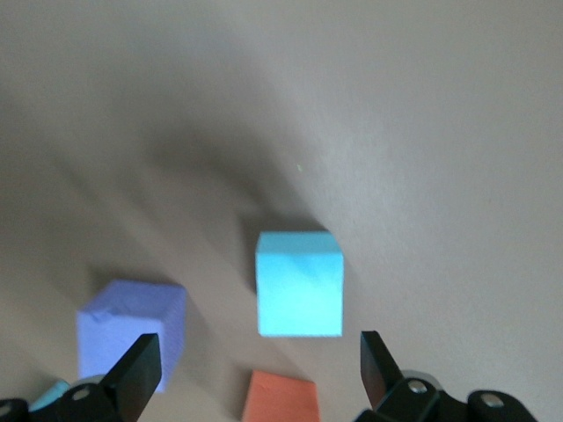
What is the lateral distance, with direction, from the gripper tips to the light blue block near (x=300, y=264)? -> 2.3 cm to the right.
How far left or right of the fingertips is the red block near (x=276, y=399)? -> 0.6 cm to the right.
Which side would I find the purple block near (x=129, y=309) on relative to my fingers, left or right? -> Left.
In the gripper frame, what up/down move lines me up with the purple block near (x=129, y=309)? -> 2.3 cm down.
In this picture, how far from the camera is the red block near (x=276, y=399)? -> 28.2 cm.
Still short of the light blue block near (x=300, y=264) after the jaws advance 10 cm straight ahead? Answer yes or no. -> No.
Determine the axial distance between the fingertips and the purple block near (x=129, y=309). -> 8.7 cm.
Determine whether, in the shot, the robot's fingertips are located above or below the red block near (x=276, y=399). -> Above.
